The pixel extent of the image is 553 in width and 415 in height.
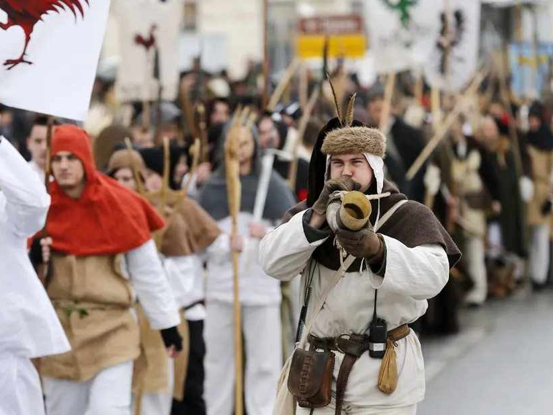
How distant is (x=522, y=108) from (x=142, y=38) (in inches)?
483

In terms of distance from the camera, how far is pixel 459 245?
24.9 metres

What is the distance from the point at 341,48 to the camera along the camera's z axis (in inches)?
1203

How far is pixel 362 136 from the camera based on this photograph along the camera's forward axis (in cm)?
931

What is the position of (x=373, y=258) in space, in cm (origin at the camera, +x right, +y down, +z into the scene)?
(34, 18, 890)

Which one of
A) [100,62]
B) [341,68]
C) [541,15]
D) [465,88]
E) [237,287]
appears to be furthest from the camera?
[100,62]

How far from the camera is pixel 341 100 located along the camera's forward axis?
922 inches

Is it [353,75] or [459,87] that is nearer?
[459,87]

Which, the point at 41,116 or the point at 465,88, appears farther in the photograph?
the point at 465,88

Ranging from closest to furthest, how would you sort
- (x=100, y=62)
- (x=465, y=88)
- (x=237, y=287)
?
(x=237, y=287), (x=465, y=88), (x=100, y=62)

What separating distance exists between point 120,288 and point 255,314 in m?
3.63

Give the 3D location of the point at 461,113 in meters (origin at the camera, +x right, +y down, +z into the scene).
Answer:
(2.08, -1.06, 28.74)

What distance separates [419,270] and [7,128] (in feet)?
60.5

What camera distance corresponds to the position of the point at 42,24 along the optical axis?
10.9m

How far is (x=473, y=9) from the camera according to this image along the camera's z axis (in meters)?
27.0

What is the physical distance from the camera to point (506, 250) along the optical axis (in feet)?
91.3

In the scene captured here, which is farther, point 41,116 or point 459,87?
point 459,87

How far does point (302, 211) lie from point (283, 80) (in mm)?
15122

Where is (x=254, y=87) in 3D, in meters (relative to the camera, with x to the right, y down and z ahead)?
(-0.34, -1.82, 38.87)

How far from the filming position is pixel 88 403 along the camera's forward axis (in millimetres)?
12497

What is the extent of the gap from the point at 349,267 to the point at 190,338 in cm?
636

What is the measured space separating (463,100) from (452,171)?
178 cm

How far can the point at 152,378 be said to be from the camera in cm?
1434
